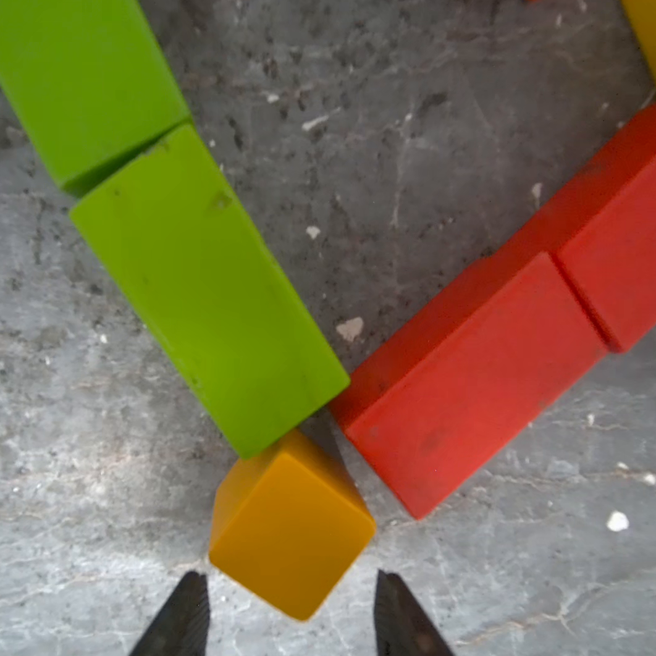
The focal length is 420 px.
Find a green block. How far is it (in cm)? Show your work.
Position in the image: (168, 231)
Endpoints: (154, 335), (270, 253)
Size in pixels = sqrt((270 - 154)^2 + (335 - 253)^2) = 142 px
Actual size: about 2.9 cm
Depth = focal length * actual size / size in pixels = 420 * 2.9 / 142 = 8.6 cm
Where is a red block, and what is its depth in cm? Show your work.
Position in the image: (502, 341)
Endpoints: (368, 462), (566, 283)
Size in pixels = sqrt((566 - 368)^2 + (462 - 283)^2) = 267 px
Actual size: about 5.9 cm
Depth = focal length * actual size / size in pixels = 420 * 5.9 / 267 = 9.3 cm
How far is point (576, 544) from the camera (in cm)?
14.0
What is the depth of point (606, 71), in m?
0.116
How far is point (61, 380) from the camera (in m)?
0.114
